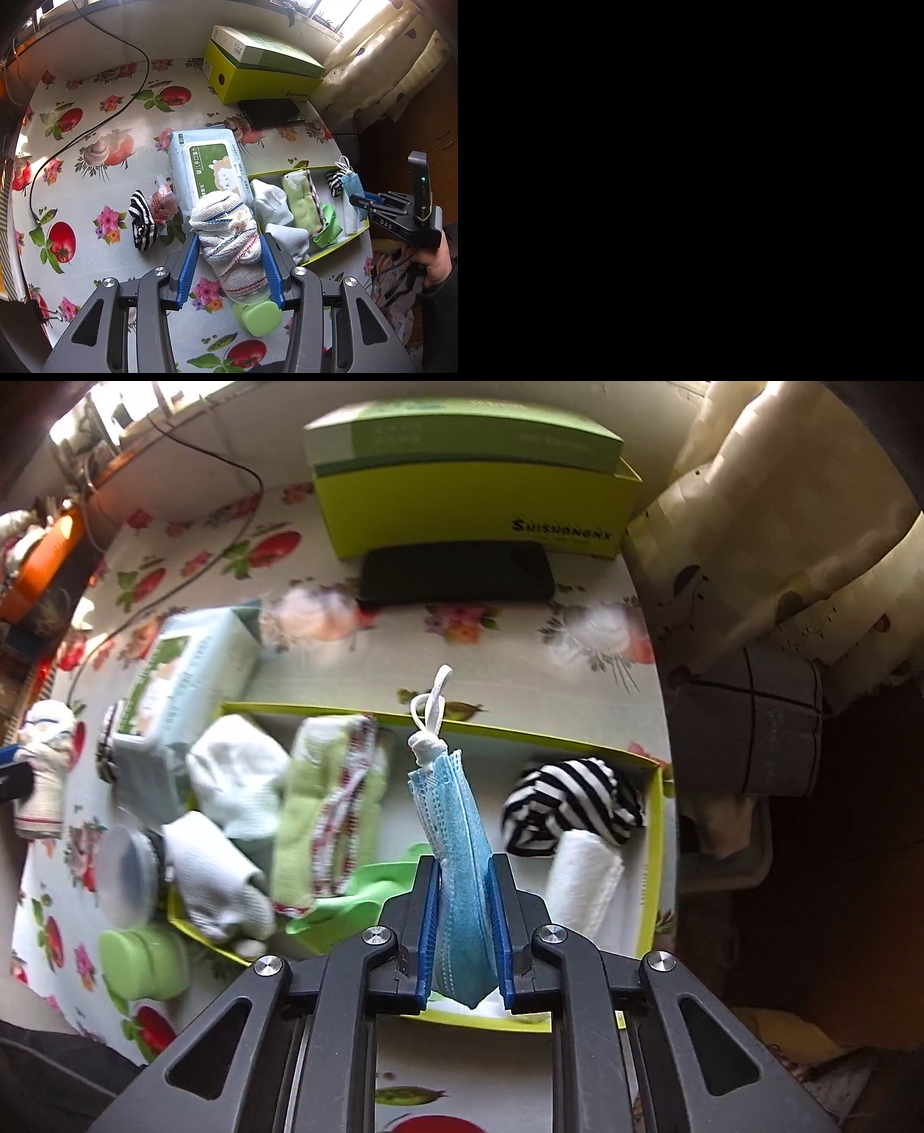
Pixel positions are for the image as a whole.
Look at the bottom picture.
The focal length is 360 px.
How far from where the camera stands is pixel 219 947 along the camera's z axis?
154 millimetres

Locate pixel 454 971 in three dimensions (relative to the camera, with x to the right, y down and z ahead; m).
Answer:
(-0.002, 0.065, 0.104)

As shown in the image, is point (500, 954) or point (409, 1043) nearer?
point (500, 954)

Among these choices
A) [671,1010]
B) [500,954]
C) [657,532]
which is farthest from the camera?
[657,532]

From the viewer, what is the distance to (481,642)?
0.248 m

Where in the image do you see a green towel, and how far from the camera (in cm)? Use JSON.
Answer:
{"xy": [324, 810], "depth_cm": 16.6}

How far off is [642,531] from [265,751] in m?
0.385

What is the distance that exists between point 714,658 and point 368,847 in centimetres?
37.3

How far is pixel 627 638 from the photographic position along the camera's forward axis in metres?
0.249

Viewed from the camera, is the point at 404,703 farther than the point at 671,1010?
Yes

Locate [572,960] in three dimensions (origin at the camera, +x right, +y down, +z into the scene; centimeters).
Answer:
(2.5, 4.2, 6.9)

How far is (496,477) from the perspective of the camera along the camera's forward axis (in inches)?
8.16

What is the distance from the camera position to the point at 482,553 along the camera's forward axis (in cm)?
26.7

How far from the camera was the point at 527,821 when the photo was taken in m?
0.180

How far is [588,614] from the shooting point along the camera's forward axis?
0.845ft

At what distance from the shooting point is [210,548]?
1.042ft

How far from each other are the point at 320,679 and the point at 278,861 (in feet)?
0.449

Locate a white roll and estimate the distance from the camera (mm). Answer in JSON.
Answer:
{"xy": [583, 891], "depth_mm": 167}

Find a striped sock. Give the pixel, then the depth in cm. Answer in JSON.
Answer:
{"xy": [572, 810], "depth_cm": 17.4}

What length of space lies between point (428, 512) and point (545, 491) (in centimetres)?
10.1

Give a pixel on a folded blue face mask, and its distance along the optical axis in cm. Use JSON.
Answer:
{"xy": [457, 827], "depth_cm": 11.4}
